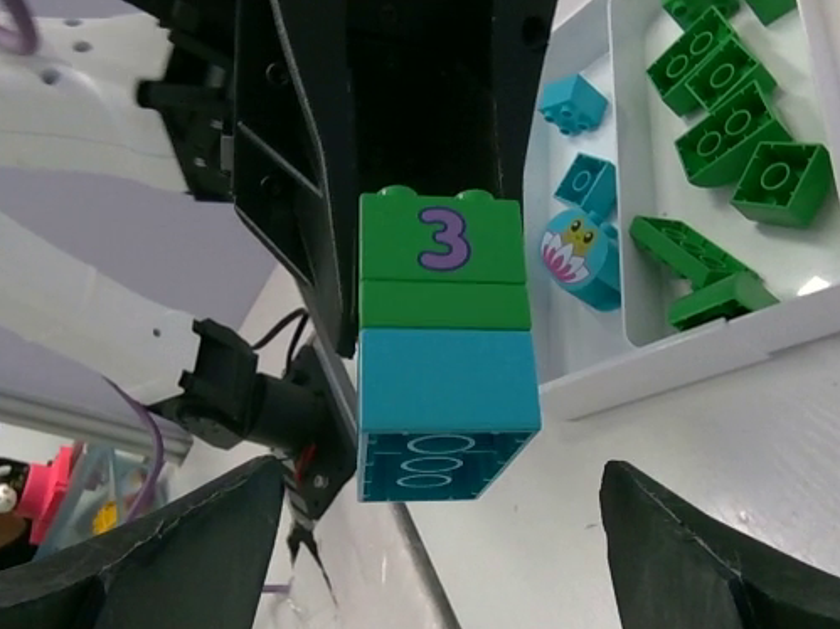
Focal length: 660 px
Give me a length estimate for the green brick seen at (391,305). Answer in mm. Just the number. 31
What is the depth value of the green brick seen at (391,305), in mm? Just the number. 120
